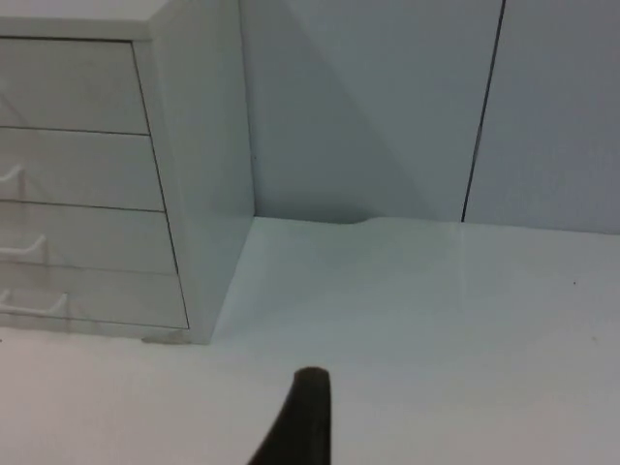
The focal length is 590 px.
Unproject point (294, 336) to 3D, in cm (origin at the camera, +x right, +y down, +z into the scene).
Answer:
(-1.6, 9.4, 63.5)

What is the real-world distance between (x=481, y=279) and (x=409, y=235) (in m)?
0.12

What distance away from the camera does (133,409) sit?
561mm

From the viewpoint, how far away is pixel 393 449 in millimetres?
524

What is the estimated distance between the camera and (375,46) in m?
0.67

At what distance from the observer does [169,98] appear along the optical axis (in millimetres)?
464

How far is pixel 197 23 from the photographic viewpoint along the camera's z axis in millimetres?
524

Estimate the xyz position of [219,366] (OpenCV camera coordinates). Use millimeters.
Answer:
(-91, 120, 602)

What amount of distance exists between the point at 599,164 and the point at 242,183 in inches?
17.22

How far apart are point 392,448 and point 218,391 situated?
17.4 cm

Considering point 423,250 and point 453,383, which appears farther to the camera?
point 423,250

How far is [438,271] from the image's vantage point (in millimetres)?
722

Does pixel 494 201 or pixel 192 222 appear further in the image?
pixel 494 201

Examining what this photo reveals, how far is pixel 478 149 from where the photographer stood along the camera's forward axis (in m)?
0.73

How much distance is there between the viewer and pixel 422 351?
618 millimetres

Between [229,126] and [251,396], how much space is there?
0.961 feet

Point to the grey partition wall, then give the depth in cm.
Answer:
[387, 108], 71.6 cm

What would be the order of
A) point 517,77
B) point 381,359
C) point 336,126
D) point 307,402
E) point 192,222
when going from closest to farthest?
point 307,402 < point 192,222 < point 381,359 < point 517,77 < point 336,126
